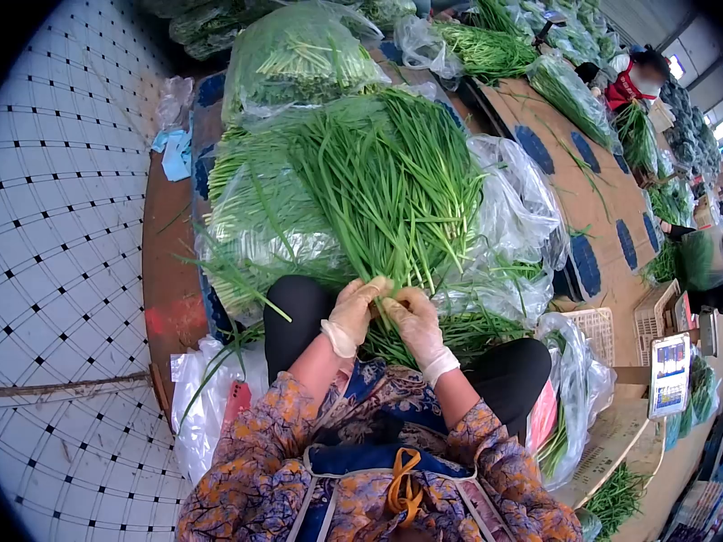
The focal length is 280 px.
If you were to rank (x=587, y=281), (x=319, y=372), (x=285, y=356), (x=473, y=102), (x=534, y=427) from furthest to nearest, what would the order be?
(x=473, y=102), (x=587, y=281), (x=534, y=427), (x=285, y=356), (x=319, y=372)

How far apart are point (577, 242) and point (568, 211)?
0.407 ft

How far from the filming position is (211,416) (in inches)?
20.72

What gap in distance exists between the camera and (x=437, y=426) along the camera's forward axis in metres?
0.41

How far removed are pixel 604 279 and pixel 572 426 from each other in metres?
0.60

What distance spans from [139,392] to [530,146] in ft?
5.45

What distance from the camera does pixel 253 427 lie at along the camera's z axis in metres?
0.30

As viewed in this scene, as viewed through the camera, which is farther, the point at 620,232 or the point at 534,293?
the point at 620,232

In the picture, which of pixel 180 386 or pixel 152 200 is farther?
pixel 152 200

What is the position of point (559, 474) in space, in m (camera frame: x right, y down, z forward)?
(0.487, 0.498, 0.412)

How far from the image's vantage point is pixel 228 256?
1.579 feet

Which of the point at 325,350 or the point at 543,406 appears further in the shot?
the point at 543,406

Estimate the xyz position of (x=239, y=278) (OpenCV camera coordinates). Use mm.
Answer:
(-214, 11, 458)

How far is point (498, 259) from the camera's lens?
23.91 inches

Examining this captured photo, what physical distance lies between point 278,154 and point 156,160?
806 mm

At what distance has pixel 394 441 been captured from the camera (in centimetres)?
34.7

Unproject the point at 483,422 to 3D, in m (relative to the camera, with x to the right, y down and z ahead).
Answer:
(0.163, 0.204, 0.309)

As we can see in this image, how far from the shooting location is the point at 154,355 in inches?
28.83

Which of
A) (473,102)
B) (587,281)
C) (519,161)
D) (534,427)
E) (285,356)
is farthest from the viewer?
(473,102)

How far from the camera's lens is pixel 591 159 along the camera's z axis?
88.8cm

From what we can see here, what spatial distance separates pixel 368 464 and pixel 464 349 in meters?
0.58

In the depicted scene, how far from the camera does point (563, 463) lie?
41.7 cm

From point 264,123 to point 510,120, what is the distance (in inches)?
34.47
